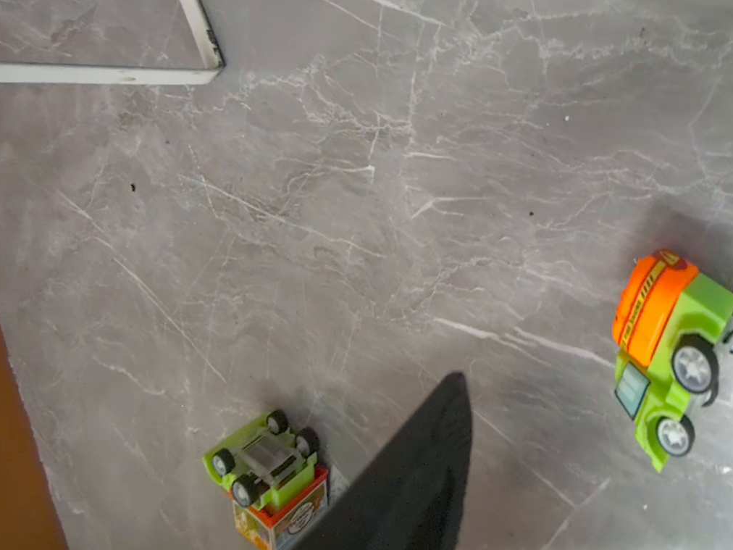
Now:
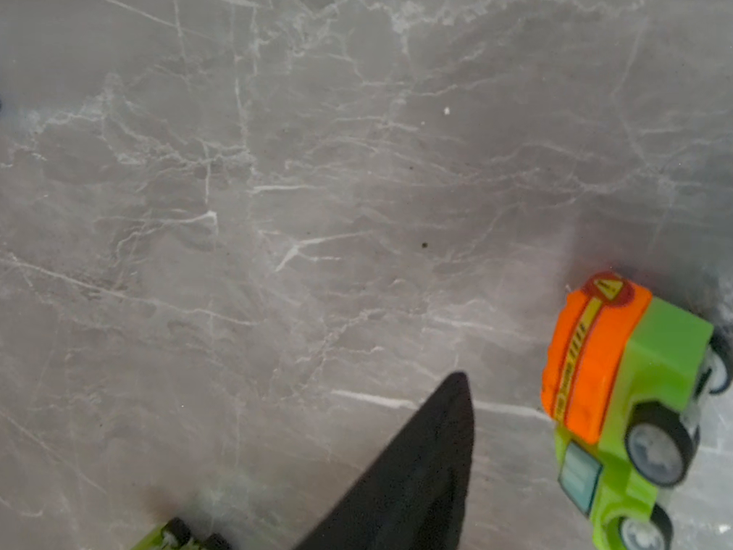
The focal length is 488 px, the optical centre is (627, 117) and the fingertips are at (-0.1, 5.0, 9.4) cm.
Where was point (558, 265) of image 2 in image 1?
[629, 243]
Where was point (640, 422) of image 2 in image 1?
[684, 346]
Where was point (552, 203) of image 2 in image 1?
[633, 195]
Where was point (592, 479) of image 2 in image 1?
[641, 390]
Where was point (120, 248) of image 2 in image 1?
[291, 184]
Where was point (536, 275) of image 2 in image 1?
[612, 247]
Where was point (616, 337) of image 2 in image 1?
[674, 289]
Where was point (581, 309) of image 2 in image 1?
[651, 266]
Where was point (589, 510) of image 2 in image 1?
[635, 413]
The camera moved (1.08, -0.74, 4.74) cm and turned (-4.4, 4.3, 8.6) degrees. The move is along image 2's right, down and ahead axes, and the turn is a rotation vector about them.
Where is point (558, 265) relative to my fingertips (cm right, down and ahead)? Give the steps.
In image 1: (629, 243)
Lens distortion: small
With the camera's turn undone = (629, 243) rotated by (4.4, -4.3, -8.6) degrees = (608, 205)
Shift in y = 205 − 265 = -60 px
Pixels from centre = 205 − 117 = 88 px
Depth = (focal length × move down − pixels from centre × move ahead) / shift = (488 × (-0.74) − 88 × 4.74) / (-60) = (-361.12 − 417.12) / (-60) = -778.24 / (-60) = 13.0 cm
Right of the camera ≈ -1.8 cm
Down from the camera ≈ 3.7 cm
Offset = (right, down, depth) − fingertips = (-1.8, 3.7, 13.0) − (-0.1, 5.0, 9.4) = (-1.7, -1.3, 3.6) cm
Between the fingers? no
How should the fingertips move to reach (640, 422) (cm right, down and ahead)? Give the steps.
In image 1: (684, 346)
Lens distortion: small
With the camera's turn undone = (684, 346) rotated by (4.4, -4.3, -8.6) degrees = (676, 292)
Shift in y = 292 − 422 = -130 px
Pixels from centre = 292 − 117 = 175 px
Depth = (focal length × move down − pixels from centre × move ahead) / shift = (488 × (-0.74) − 175 × 4.74) / (-130) = (-361.12 − 829.5) / (-130) = -1190.62 / (-130) = 9.2 cm
Right of the camera ≈ 0.3 cm
Down from the camera ≈ 5.4 cm
Offset = (right, down, depth) − fingertips = (0.3, 5.4, 9.2) − (-0.1, 5.0, 9.4) = (0.4, 0.4, -0.2) cm
Between the fingers? yes
